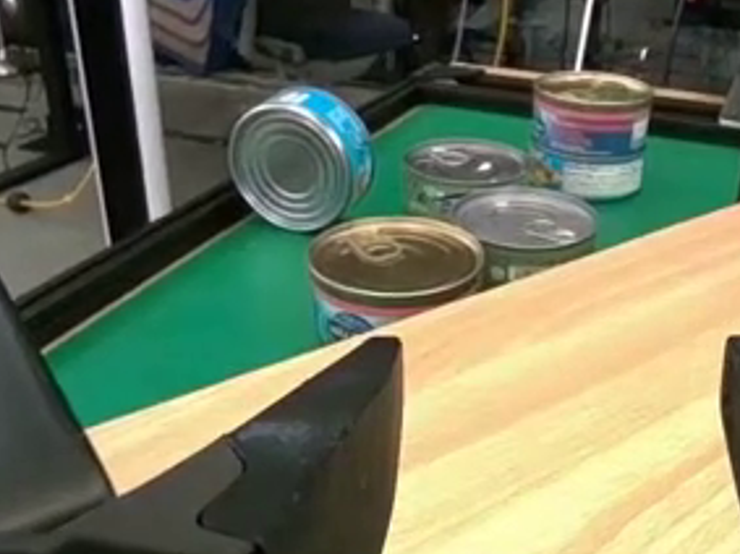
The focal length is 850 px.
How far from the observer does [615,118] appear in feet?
1.820

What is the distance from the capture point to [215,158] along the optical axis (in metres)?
2.419

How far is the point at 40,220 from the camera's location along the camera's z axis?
230.7 cm

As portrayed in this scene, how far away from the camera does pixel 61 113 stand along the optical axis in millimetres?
2522

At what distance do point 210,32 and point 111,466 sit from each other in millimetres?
2476

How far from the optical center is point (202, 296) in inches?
18.24

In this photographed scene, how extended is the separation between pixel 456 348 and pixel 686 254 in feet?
0.475

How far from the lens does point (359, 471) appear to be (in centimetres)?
8.7

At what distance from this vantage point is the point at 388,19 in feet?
6.927

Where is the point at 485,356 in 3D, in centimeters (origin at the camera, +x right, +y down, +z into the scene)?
(4.6, 3.1, 32.8)

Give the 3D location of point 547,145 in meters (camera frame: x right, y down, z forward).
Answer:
(0.127, -0.094, 0.585)

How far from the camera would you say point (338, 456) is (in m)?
0.080

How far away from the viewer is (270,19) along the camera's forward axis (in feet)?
7.700

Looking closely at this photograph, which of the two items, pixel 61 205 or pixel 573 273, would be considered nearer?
pixel 573 273

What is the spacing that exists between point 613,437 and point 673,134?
483mm

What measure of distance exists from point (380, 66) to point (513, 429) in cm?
200.6

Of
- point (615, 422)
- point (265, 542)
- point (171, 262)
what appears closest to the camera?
point (265, 542)

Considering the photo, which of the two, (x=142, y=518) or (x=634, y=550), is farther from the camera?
(x=634, y=550)

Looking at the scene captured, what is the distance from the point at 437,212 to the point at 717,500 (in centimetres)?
29.4

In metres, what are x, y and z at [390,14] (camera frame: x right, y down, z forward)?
(0.058, -0.668, 2.133)

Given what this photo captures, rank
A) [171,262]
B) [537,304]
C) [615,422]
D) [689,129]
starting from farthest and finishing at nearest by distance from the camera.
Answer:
[689,129] → [171,262] → [537,304] → [615,422]

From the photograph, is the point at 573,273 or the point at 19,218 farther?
the point at 19,218

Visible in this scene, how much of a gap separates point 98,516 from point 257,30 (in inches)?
96.02
